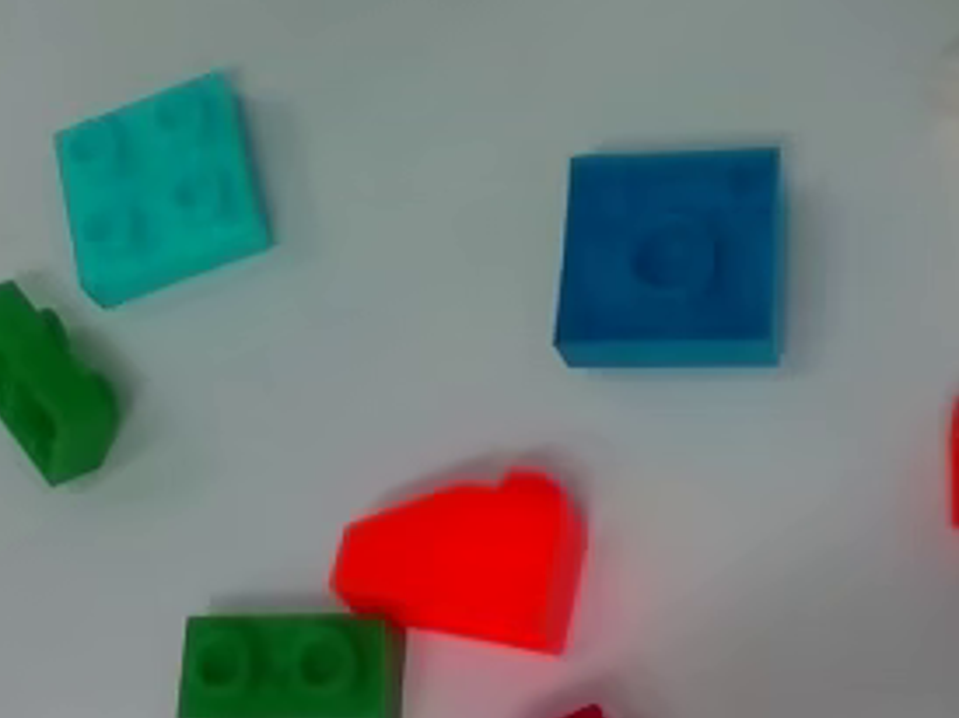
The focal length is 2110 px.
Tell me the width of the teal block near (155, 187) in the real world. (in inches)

1.3 in

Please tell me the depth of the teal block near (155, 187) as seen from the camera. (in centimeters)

35.2 cm

